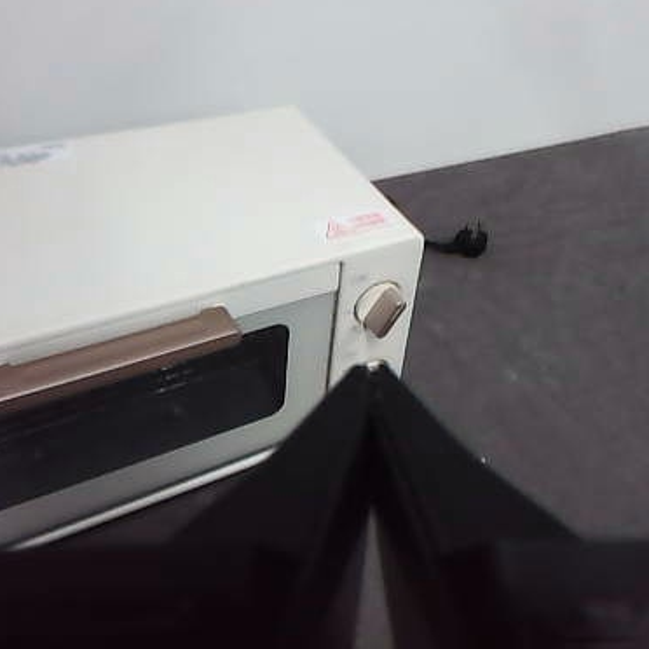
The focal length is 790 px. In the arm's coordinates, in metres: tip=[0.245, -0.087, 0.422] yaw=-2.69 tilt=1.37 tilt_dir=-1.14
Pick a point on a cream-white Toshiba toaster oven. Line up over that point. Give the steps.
Cream-white Toshiba toaster oven: at (93, 250)
Where the gripper would land: below the picture
Error right in the picture ≈ -0.151 m
Error up in the picture ≈ 0.317 m
Picture right, in the arm's axes = (cos(yaw), sin(yaw)) = (cos(-2.69), sin(-2.69)) = (-0.900, -0.436)
Picture up, in the arm's axes = (-sin(yaw), cos(yaw)) = (0.436, -0.900)
Move = error right * picture right + error up * picture up = -0.151 * (-0.900, -0.436) + 0.317 * (0.436, -0.900) = (0.274, -0.219) m
Goal = tip + move = (0.245, -0.087) + (0.274, -0.219) = (0.519, -0.306) m
Distance to move = sqrt(0.274^2 + (-0.219)^2) = 0.351 m
Lined up before the move (within 0.02 m)? 0.351 >= 0.02, so no
